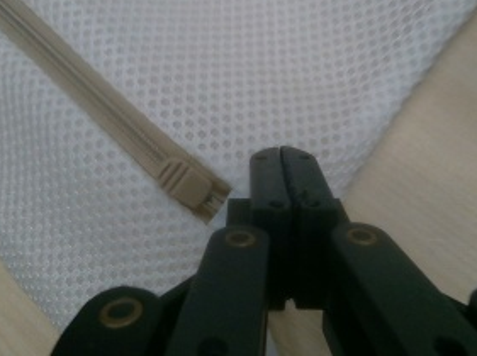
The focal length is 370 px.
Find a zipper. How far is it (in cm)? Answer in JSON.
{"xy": [187, 180], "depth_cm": 12.7}
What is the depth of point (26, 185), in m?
0.14
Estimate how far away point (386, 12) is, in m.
0.13
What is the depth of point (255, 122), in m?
0.13
